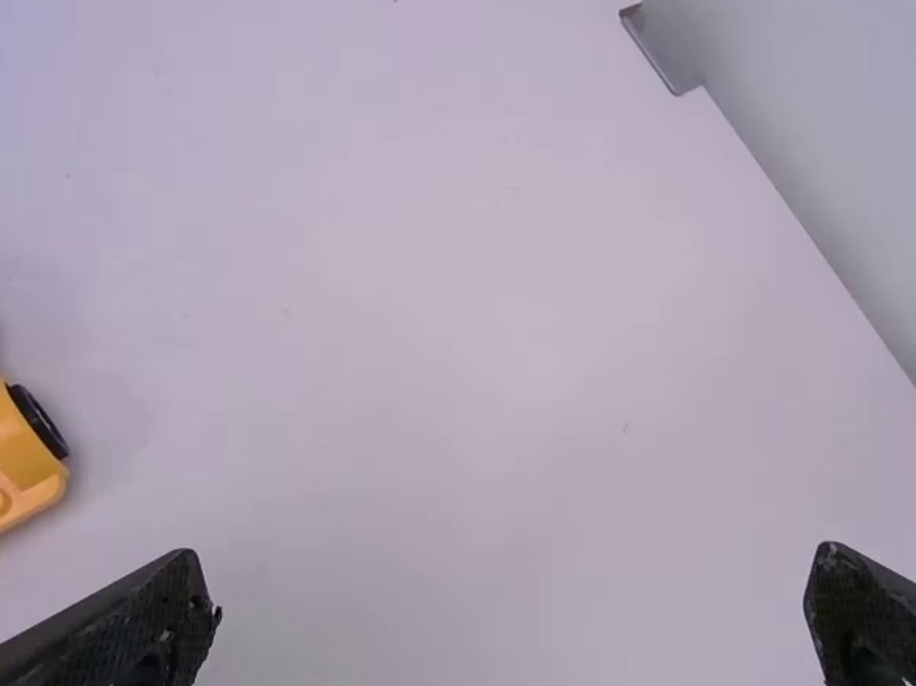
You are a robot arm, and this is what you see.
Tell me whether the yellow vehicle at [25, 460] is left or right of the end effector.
left
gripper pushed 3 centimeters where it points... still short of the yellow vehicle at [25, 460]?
Yep.
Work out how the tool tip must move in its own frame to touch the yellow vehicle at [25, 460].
13.7 centimeters left, 3.0 centimeters down, 7.2 centimeters forward.
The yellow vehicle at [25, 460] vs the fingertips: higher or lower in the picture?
Higher.
